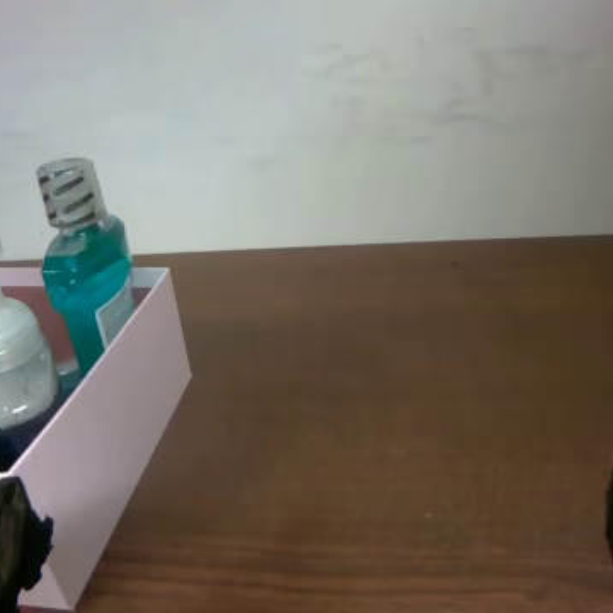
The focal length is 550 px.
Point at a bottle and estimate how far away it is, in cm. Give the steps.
Pixel: (87, 257)
Opposite edges: (42, 269), (131, 263)
Apparent size = sqrt((131 - 42)^2 + (269 - 263)^2) = 89 px
Actual size ≈ 5.2 cm
Depth = focal length * actual size / apparent size = 550 * 5.2 / 89 = 32.1 cm
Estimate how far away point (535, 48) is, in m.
0.52
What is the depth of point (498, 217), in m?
0.60
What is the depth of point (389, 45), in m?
0.53
